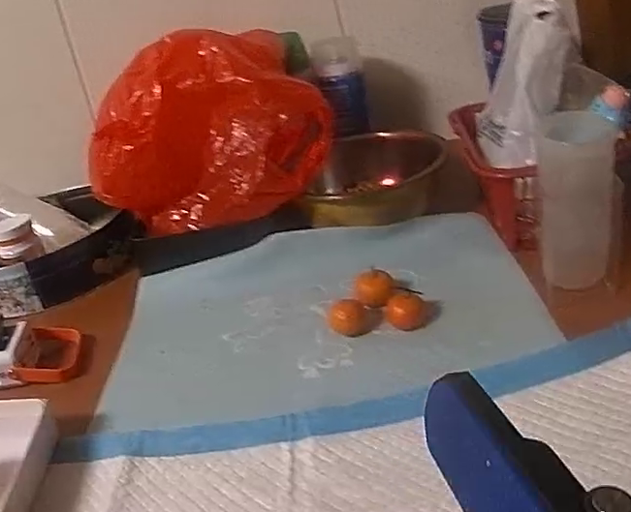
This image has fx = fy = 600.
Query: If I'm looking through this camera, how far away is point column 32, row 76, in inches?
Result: 31.1 inches.
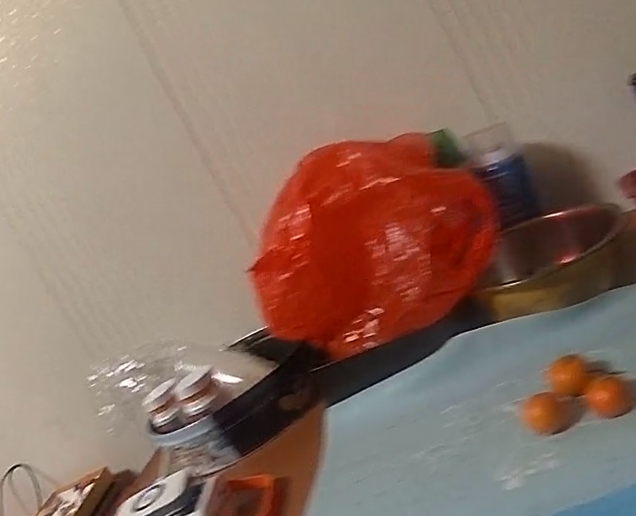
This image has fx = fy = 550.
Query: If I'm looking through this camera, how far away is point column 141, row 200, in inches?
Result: 33.1 inches.
